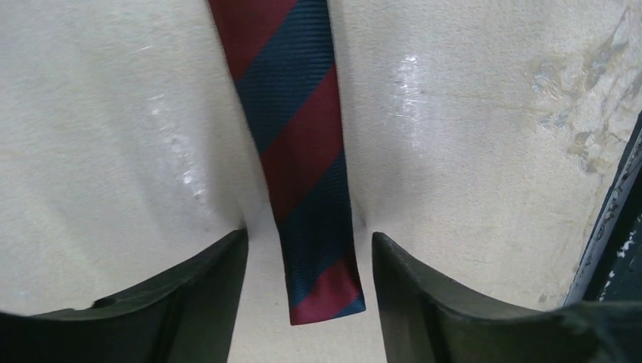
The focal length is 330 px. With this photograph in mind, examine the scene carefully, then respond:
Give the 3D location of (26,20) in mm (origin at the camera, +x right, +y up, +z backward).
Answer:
(-89, 49, -97)

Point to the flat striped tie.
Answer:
[294, 113]

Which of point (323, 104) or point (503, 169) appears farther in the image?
point (503, 169)

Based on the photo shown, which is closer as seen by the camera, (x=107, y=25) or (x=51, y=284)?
(x=107, y=25)

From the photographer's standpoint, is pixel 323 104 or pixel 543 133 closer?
pixel 323 104

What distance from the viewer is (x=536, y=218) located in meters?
0.17

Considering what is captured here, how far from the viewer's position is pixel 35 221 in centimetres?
13.2

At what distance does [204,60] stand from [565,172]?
0.17m

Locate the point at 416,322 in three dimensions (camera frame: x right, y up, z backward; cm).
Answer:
(2.1, -3.2, -7.5)

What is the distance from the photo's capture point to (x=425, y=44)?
4.65 inches

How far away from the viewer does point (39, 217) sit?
5.18 inches

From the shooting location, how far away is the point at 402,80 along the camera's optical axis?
12.4 cm

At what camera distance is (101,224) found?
5.40 inches

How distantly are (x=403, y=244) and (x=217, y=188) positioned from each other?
0.317ft

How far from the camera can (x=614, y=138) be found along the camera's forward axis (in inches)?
6.04

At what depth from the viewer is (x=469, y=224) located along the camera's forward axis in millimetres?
169

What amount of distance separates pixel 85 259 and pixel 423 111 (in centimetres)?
16.2
